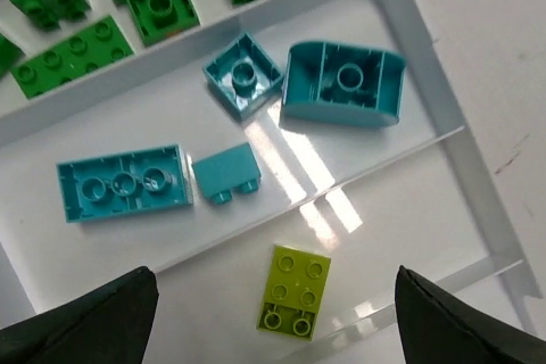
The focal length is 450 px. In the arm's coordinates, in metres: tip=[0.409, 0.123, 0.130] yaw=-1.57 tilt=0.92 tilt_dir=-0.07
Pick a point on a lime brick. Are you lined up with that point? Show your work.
Lime brick: at (295, 290)
Spot straight below the gripper: (267, 264)
Offset right in the picture ≈ 0.015 m
Offset up in the picture ≈ -0.015 m
Picture right, in the arm's axes = (cos(yaw), sin(yaw)) = (cos(-1.57), sin(-1.57)) = (0.001, -1.000)
Picture up, in the arm's axes = (-sin(yaw), cos(yaw)) = (1.000, 0.001)
Move = offset right × picture right + offset up × picture up = 0.015 × (0.001, -1.000) + (-0.015) × (1.000, 0.001) = (-0.015, -0.015) m
New position = tip + move = (0.409, 0.123) + (-0.015, -0.015) = (0.394, 0.108) m
Distance to move = √((-0.015)² + (-0.015)²) = 0.021 m
Lined up (within 0.02 m)? 0.021 ≥ 0.02, so no
